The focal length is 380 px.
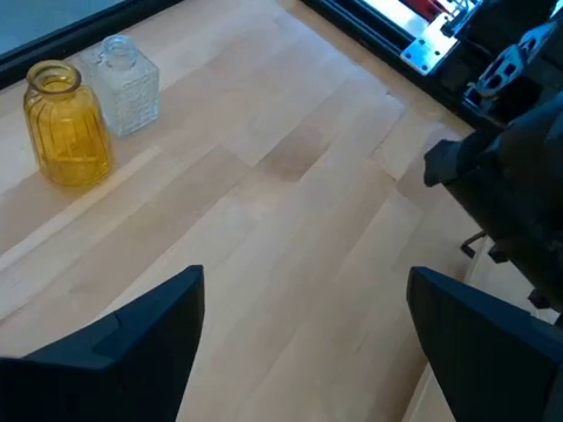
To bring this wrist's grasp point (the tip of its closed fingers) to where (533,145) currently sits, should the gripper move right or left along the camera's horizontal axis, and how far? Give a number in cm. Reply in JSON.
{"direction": "right", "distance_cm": 12.7}

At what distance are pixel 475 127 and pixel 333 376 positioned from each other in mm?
444

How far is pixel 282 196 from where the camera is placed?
1.383ft

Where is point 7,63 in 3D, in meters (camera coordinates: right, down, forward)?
(-0.280, -0.150, 0.377)

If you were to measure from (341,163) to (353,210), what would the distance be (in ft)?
0.214

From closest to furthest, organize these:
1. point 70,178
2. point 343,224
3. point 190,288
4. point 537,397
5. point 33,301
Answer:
point 537,397, point 190,288, point 33,301, point 70,178, point 343,224

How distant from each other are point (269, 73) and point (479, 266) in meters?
0.347

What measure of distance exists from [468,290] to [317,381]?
11.17 inches

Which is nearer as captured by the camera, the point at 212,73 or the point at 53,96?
the point at 53,96

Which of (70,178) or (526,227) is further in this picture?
(70,178)

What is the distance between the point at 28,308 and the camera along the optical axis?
11.67 inches

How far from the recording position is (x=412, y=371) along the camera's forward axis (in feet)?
1.215

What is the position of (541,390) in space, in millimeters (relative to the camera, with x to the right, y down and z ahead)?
(42, 29, 61)

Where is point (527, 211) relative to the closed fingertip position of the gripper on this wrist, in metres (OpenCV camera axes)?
(0.141, -0.020, 0.121)

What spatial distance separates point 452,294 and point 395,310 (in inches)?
13.06

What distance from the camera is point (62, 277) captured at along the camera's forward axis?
31.5 cm

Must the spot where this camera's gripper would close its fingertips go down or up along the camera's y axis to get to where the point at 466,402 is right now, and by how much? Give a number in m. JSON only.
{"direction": "down", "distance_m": 0.021}

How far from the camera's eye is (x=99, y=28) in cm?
44.1

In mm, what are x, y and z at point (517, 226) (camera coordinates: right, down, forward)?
(146, 10, 237)

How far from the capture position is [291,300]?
1.207ft

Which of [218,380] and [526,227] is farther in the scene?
[218,380]

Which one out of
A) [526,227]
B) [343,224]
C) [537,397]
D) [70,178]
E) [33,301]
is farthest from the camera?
[343,224]

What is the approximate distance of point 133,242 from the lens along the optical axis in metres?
0.348

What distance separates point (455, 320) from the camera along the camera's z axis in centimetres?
8.4

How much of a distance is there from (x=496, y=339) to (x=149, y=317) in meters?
0.065

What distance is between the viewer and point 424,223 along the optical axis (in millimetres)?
465

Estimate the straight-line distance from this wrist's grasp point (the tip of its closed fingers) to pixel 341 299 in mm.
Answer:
288
